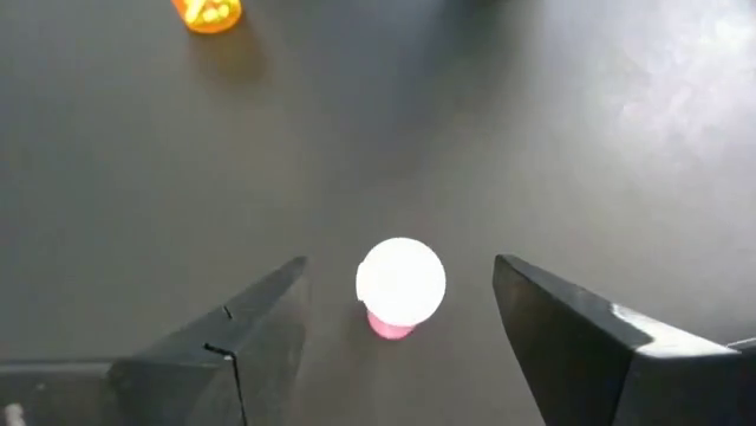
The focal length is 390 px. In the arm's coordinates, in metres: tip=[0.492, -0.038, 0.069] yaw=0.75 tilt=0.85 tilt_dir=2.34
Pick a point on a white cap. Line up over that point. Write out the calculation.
White cap: at (402, 284)
Going straight down, the gripper lands at: (411, 285)
Gap right in the picture ≈ -0.002 m
Gap up in the picture ≈ 0.001 m
Picture right, in the arm's axes = (cos(yaw), sin(yaw)) = (cos(0.75), sin(0.75)) = (0.732, 0.682)
Picture up, in the arm's axes = (-sin(yaw), cos(yaw)) = (-0.682, 0.732)
Move = gap right × picture right + gap up × picture up = -0.002 × (0.732, 0.682) + 0.001 × (-0.682, 0.732) = (-0.002, -0.001) m
Goal = tip + move = (0.492, -0.038) + (-0.002, -0.001) = (0.490, -0.039) m
Distance to move = √((-0.002)² + (-0.001)²) = 0.002 m
Lined up to begin with (within 0.02 m)? 0.002 < 0.02, so yes
